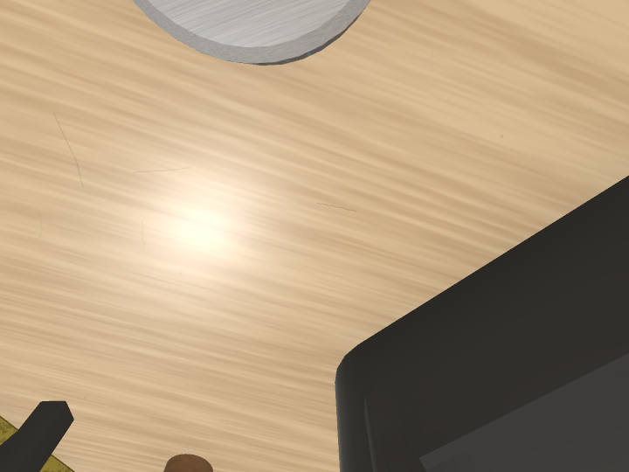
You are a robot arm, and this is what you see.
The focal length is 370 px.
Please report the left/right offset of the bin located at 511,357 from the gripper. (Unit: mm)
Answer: Right by 95 millimeters.
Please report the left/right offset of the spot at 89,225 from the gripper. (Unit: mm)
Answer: Left by 71 millimeters.
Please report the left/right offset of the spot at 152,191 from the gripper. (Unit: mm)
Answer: Left by 41 millimeters.
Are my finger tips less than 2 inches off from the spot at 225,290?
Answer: No.
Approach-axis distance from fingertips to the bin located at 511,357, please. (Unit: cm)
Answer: 2.1 centimeters.
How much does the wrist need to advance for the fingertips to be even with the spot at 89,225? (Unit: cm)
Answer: 7.4 centimeters.
